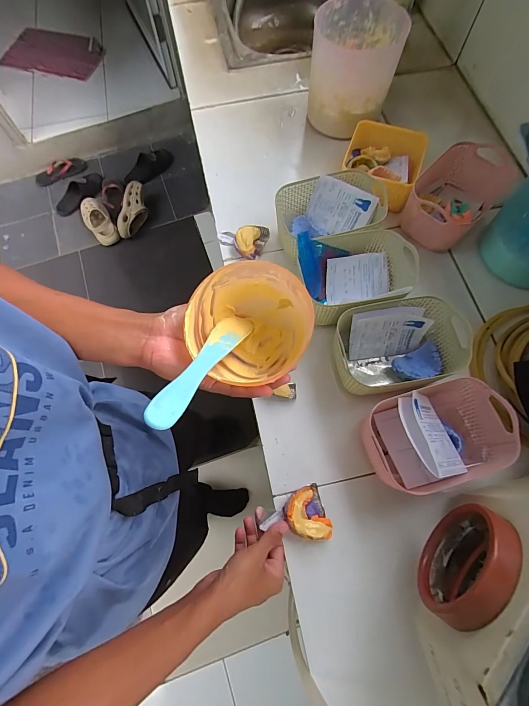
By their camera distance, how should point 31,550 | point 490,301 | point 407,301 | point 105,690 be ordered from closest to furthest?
point 31,550, point 105,690, point 407,301, point 490,301

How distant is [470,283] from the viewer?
22.83 inches

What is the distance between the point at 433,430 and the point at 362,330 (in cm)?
16.0

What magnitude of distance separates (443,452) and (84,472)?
397 mm

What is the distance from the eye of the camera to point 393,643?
15.51 inches

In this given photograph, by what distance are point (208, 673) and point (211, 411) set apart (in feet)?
3.713

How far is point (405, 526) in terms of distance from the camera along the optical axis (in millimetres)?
456

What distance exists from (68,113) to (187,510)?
233.2 cm

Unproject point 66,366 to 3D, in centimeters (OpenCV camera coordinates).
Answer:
(-18.2, 1.3, 29.8)

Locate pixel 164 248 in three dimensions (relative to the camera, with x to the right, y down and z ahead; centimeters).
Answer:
(-52.3, -54.6, 172.4)

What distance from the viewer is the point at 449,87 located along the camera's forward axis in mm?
737

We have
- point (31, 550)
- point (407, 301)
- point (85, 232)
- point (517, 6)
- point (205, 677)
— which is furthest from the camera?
point (85, 232)

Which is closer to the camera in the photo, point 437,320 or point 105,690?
point 105,690

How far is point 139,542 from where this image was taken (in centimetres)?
36.6

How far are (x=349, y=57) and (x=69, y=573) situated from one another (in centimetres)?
79.1

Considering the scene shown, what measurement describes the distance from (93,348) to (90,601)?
10.13 inches

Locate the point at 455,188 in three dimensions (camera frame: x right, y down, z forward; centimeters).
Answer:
(36.3, -31.2, 64.0)

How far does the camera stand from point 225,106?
73.1cm

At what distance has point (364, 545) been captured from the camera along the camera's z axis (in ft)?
1.565

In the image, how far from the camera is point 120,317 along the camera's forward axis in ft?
1.066

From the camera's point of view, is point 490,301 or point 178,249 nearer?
point 490,301

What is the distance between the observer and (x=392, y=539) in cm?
46.2
